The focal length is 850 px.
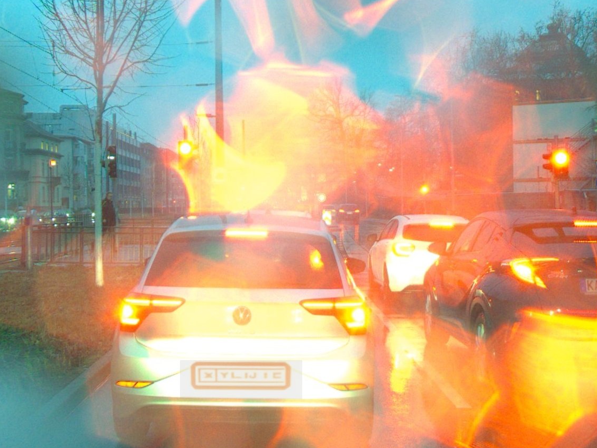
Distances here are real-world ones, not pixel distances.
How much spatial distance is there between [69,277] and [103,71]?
15.8ft

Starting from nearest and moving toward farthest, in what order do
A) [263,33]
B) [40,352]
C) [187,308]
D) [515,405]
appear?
1. [187,308]
2. [515,405]
3. [40,352]
4. [263,33]

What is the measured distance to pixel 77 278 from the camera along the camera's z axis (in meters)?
17.1

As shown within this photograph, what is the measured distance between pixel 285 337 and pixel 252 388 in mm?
359

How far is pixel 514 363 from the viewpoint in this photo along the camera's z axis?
6733 mm

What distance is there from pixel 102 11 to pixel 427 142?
583cm

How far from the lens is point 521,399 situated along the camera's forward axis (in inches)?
267

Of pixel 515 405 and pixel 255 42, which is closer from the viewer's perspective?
pixel 515 405

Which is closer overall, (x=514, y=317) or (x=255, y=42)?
(x=514, y=317)

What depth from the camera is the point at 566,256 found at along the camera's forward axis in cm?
677

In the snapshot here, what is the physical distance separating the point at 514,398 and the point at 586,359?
64 cm

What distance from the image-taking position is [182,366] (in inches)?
199

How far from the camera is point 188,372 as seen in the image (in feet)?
16.7

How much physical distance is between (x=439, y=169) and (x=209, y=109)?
744 inches

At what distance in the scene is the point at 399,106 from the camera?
13773 mm

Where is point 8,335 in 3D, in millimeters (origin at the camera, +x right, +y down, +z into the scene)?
(-3169, 1160, 9386)

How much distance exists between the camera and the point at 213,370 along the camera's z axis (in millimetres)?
5135

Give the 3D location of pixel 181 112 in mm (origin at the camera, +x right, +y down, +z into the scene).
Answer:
(-4301, -3919, 31408)

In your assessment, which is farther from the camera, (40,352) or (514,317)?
(40,352)

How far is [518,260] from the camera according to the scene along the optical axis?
689cm

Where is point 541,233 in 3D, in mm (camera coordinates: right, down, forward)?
(1932, 70, 6796)

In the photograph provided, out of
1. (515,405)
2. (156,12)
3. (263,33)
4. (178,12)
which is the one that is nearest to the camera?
(515,405)

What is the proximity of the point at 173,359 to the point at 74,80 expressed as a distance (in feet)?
32.7
